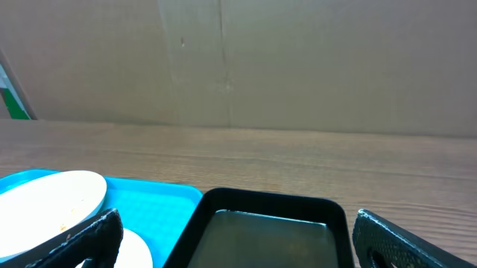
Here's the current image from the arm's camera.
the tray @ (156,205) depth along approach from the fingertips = 23.0 centimeters.
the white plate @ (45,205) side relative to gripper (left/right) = Left.
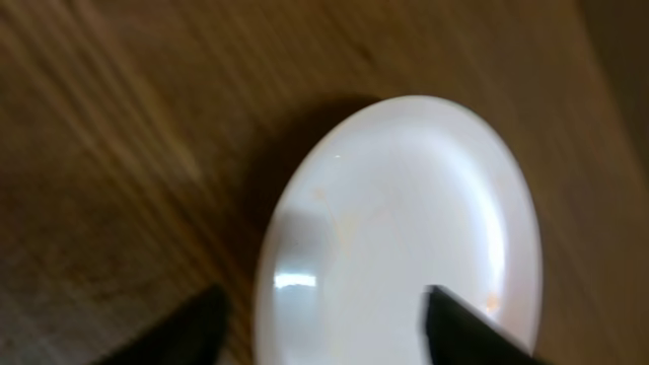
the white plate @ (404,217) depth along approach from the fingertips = 10.0 centimeters.
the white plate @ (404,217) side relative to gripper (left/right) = Right.
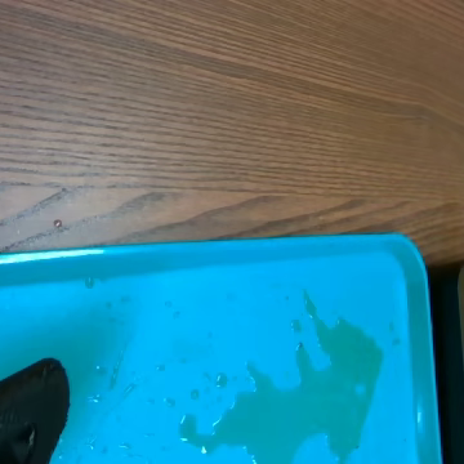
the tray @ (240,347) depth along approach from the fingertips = 13.9 centimeters.
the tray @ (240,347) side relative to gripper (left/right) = Left.
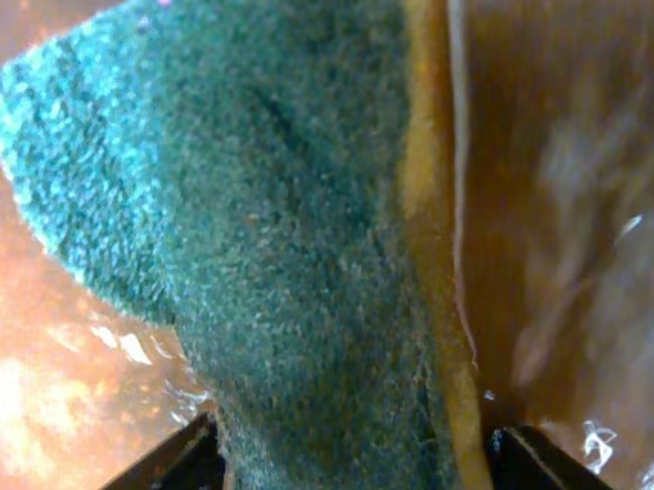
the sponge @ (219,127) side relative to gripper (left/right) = Left.
